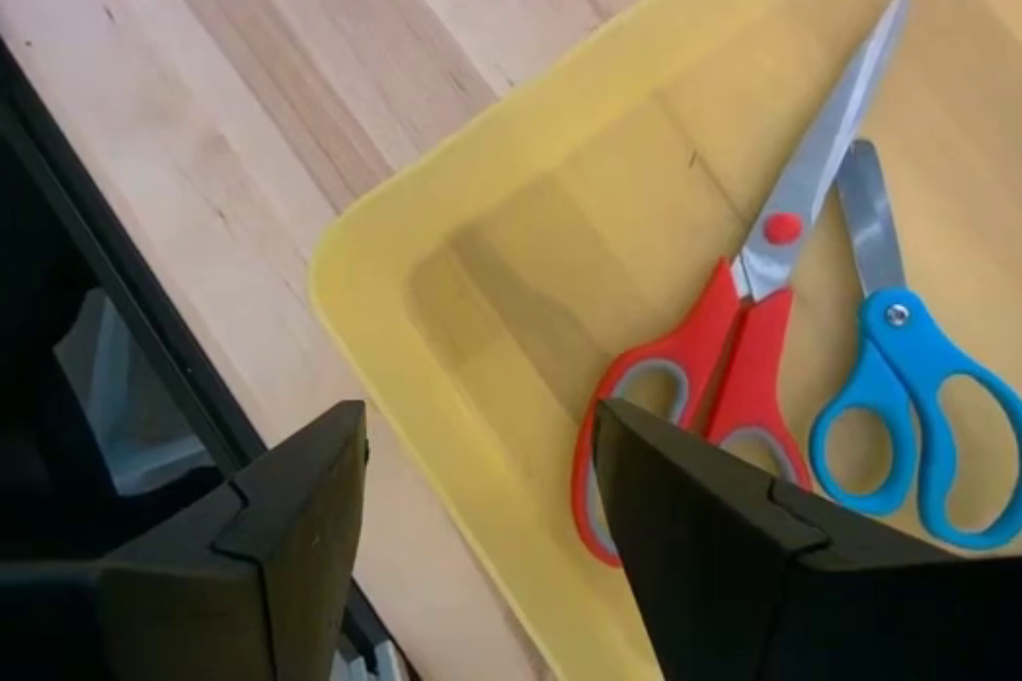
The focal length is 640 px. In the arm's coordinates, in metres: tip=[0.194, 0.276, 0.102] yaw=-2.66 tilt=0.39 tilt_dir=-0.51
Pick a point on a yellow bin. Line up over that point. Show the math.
Yellow bin: at (457, 291)
Where the gripper would land: (536, 368)
Gap right in the image ≈ -0.027 m
Gap up in the image ≈ 0.026 m
Image right, in the arm's axes = (cos(yaw), sin(yaw)) = (cos(-2.66), sin(-2.66)) = (-0.886, -0.463)
Image up, in the arm's axes = (-sin(yaw), cos(yaw)) = (0.463, -0.886)
Move = gap right × image right + gap up × image up = -0.027 × (-0.886, -0.463) + 0.026 × (0.463, -0.886) = (0.036, -0.011) m
New position = tip + move = (0.194, 0.276) + (0.036, -0.011) = (0.230, 0.265) m
Length of the move = √(0.036² + (-0.011)²) = 0.038 m
Lined up already (within 0.02 m)? 0.038 ≥ 0.02, so no
